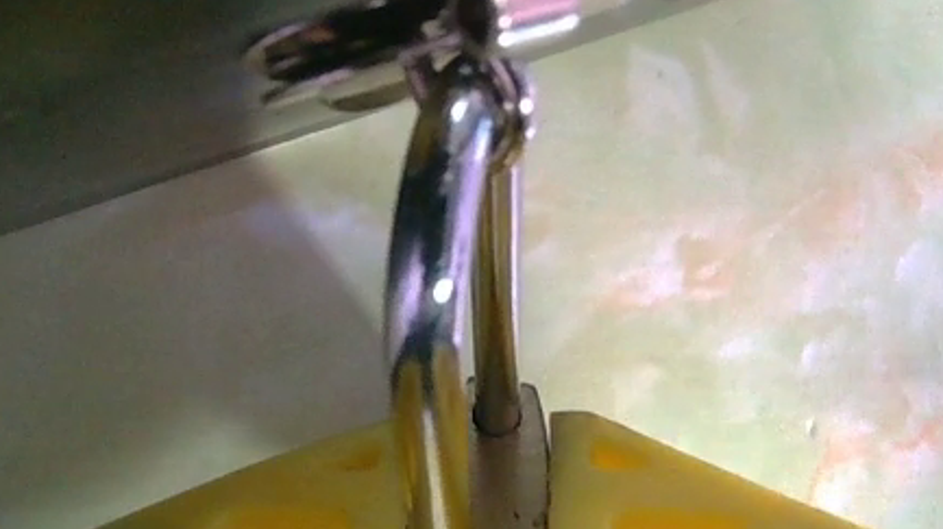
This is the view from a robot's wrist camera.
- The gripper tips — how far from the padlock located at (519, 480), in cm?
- 1.5 cm
